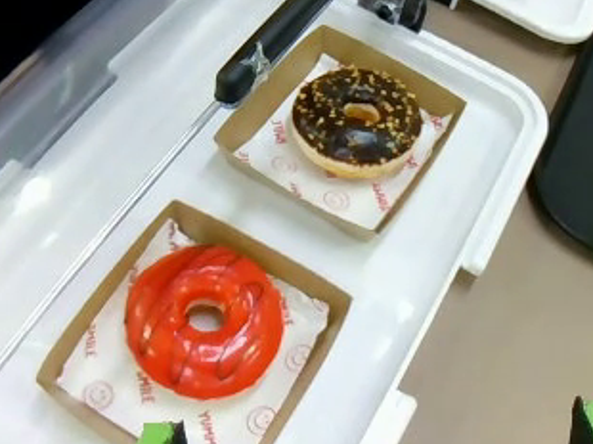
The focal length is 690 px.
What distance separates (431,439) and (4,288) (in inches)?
11.24

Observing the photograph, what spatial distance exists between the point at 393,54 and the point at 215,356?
298 mm

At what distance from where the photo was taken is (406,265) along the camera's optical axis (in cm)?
45.8

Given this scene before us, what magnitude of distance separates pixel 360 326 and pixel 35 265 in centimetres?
21.4

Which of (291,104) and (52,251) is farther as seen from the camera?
(291,104)

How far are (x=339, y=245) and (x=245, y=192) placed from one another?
74 mm

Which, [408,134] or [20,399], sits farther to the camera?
[408,134]

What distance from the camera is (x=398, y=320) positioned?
0.44m

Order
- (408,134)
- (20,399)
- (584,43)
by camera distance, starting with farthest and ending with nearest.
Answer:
(584,43) → (408,134) → (20,399)

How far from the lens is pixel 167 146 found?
0.49 metres

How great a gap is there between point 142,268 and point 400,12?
0.28 m

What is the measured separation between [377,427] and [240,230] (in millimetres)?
159

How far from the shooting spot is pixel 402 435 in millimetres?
405

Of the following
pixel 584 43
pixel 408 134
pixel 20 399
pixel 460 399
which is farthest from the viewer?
pixel 584 43

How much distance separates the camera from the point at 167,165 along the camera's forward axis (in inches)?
18.43

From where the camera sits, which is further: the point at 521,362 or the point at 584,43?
the point at 584,43

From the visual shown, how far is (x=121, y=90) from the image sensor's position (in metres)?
0.50

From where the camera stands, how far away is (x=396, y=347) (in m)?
0.42

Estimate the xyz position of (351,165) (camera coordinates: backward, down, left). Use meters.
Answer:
(-0.466, -0.038, -0.037)

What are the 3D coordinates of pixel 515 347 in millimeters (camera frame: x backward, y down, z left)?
(-440, 84, -145)

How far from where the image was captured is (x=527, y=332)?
0.45 meters

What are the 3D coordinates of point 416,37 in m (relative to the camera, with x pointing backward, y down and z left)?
(-0.543, -0.150, -0.096)

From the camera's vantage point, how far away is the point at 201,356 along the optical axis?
372 mm
